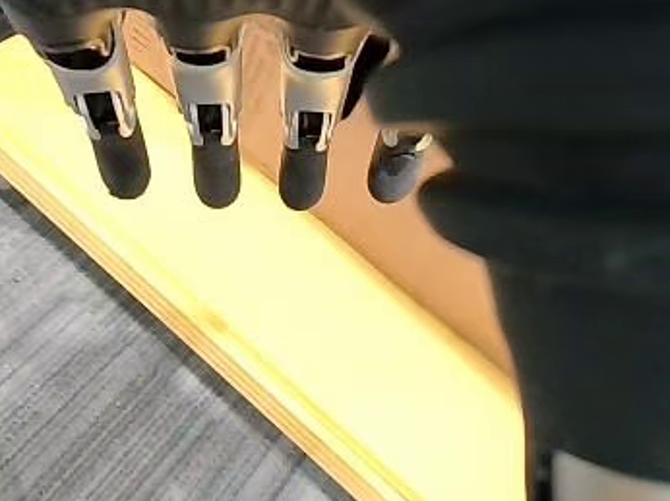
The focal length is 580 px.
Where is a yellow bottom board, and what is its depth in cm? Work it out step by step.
Pixel: (361, 376)
Edges: (228, 380), (345, 246)
Size in pixels = √((345 − 228)² + (380 − 246)²) = 178 px
Real size ≈ 15.4 cm
Distance from the camera = focal length × real size / size in pixels = 580 × 15.4 / 178 = 50.2 cm
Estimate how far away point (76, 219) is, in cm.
46.0
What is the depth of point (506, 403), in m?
0.50
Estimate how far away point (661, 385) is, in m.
0.05
